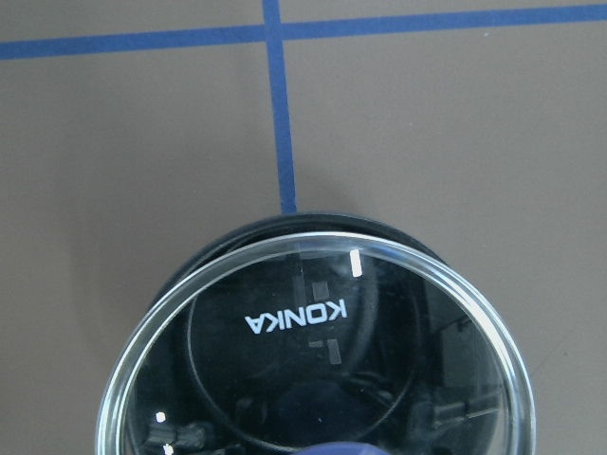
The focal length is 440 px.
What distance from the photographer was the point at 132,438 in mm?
206

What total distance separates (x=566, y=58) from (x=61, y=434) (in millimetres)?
411

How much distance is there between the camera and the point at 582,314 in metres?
0.304

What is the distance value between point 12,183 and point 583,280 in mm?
377

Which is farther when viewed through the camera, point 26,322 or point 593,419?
point 593,419

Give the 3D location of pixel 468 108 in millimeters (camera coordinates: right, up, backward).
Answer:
(106, 78, -284)

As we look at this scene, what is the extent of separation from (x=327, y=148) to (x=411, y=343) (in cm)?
12.8

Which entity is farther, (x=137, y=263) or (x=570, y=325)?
(x=570, y=325)

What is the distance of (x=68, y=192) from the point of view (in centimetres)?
27.1

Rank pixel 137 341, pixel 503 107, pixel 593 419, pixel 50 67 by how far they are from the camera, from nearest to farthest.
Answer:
1. pixel 137 341
2. pixel 50 67
3. pixel 503 107
4. pixel 593 419

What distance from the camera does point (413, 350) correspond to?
234mm

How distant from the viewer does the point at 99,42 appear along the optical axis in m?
0.263

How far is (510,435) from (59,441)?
0.273 m

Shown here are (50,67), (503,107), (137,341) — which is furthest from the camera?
(503,107)

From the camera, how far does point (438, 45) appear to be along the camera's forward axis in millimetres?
278

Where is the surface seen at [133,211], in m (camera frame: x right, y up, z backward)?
(-0.106, 0.011, -0.275)

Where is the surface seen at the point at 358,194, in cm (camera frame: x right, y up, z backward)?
(3.6, 2.2, -28.5)

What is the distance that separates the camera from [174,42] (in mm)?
266

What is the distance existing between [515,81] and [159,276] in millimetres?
260

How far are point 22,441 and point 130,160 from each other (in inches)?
7.75

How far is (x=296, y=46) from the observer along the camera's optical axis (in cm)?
27.2

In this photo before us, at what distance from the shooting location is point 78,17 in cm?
26.1

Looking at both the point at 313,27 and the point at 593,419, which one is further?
the point at 593,419
